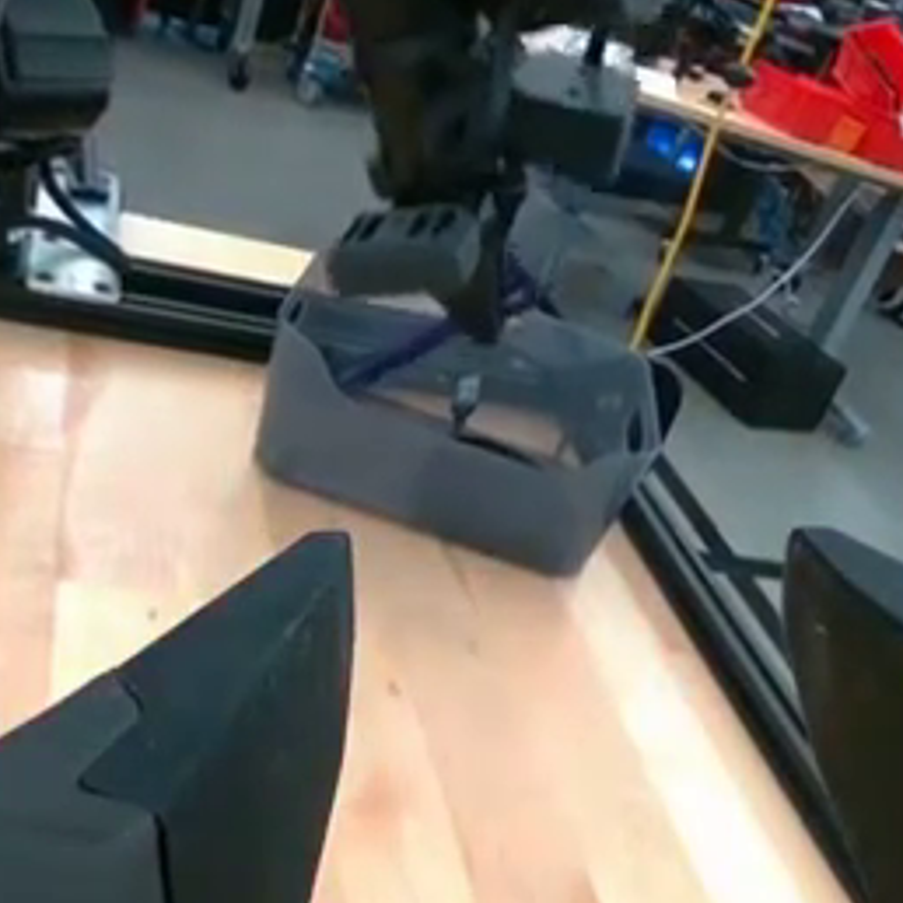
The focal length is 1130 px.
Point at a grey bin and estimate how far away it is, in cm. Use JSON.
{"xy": [516, 495], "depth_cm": 52.9}
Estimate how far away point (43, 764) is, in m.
0.062
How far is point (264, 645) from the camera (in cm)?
7.8
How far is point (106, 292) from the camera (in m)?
0.614
